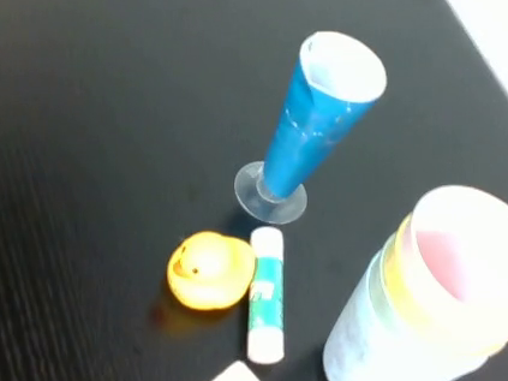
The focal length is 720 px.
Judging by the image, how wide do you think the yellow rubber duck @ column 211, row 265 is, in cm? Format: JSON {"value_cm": 4.7}
